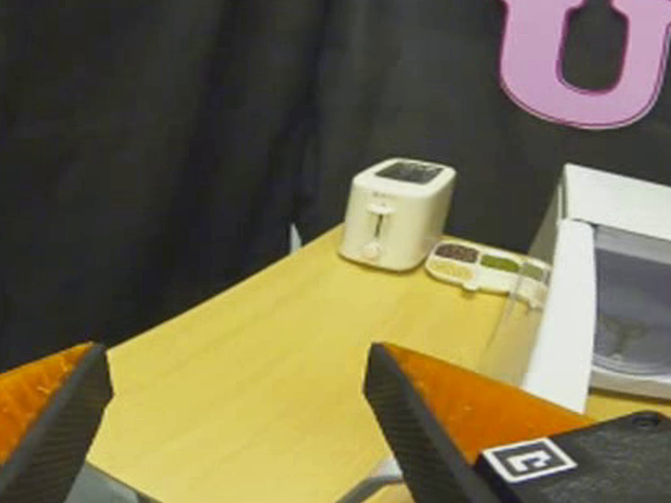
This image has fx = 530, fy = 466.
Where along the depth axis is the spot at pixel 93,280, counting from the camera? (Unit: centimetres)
Roughly 70.2cm.
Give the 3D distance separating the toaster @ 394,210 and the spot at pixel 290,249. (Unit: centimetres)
Roughly 40.9cm.
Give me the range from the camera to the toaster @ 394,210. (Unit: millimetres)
Roughly 710mm.
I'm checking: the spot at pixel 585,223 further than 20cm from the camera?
Yes.
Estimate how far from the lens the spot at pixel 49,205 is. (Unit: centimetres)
Roughly 59.2cm.
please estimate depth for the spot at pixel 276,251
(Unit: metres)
Roughly 1.052m.
